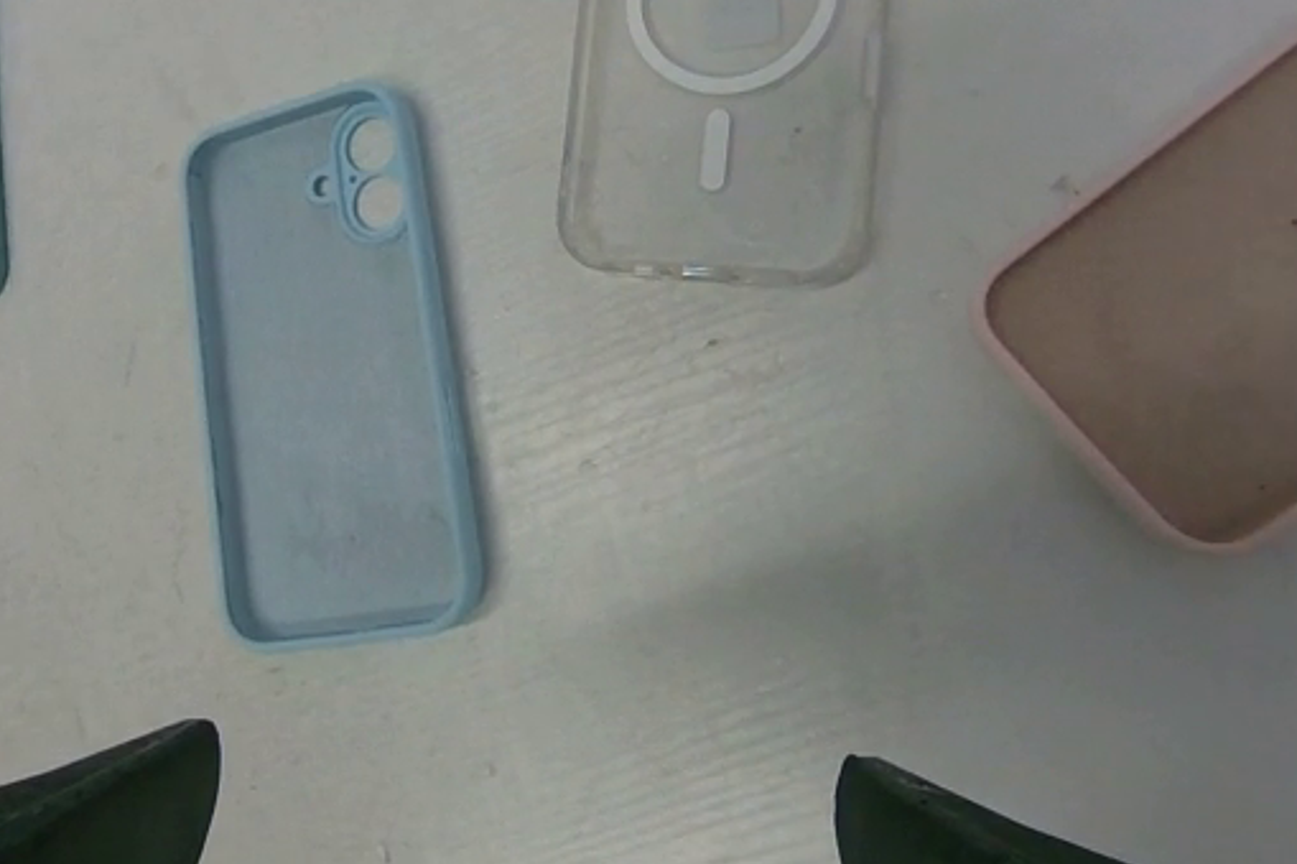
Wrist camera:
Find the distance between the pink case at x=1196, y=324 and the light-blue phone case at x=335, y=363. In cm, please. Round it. Just about 20 cm.
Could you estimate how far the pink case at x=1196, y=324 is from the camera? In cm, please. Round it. About 20 cm.
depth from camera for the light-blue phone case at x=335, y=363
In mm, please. Estimated at 269 mm.
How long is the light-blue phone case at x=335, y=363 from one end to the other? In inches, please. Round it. Somewhere around 6 in.
